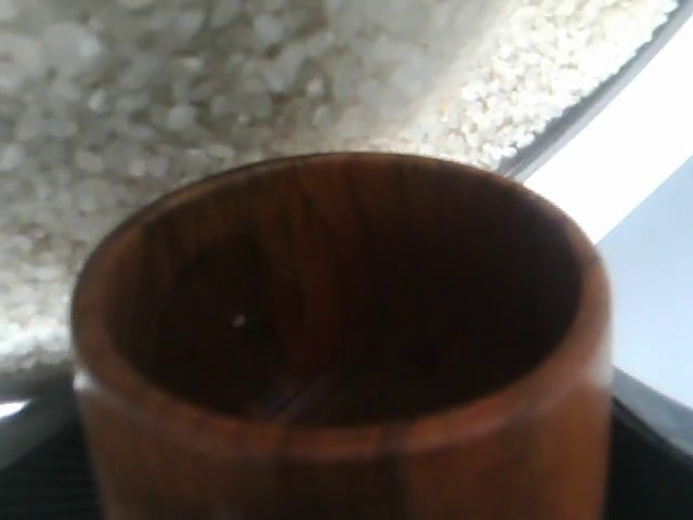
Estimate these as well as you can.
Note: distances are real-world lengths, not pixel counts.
The spot at pixel (639,237) to the spot at pixel (642,346), how far? Roughly 4 inches
I'm checking: the spot at pixel (642,284) further than 40 inches from the camera? No
how far the spot at pixel (577,174) from the spot at pixel (692,361) Roughly 11 inches
Estimate the camera's range to the spot at pixel (692,361). Roughly 17 inches
So how far away from us is the spot at pixel (682,198) in this picture? Roughly 17 inches
